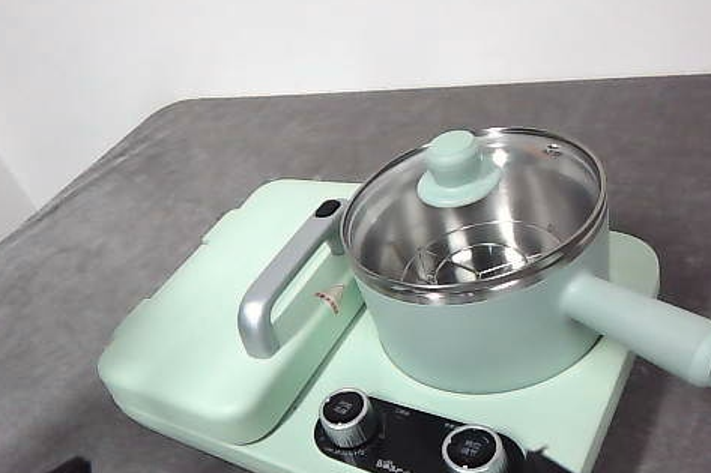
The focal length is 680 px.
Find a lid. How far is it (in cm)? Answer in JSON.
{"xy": [472, 212], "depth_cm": 40.0}
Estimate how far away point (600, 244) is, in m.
0.374
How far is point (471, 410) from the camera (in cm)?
41.4
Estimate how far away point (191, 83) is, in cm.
107.0
